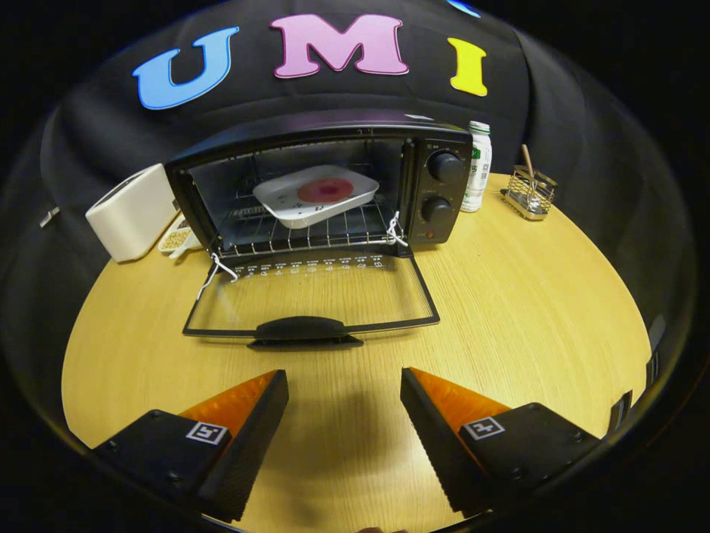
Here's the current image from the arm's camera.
* **the black toaster oven at pixel (435, 189) depth estimate:** 25.3 cm
* **d(the white plate at pixel (297, 210), the white bottle at pixel (478, 164)):** 31.3 cm
* **proximity winner the stick at pixel (528, 161) vs the white plate at pixel (297, 210):** The white plate
* **the white bottle at pixel (478, 164) distance from lens:** 34.3 cm
* **estimated depth of the wooden table at pixel (531, 318):** 24.6 cm
* **the point at (520, 375) depth from viewpoint:** 19.6 cm
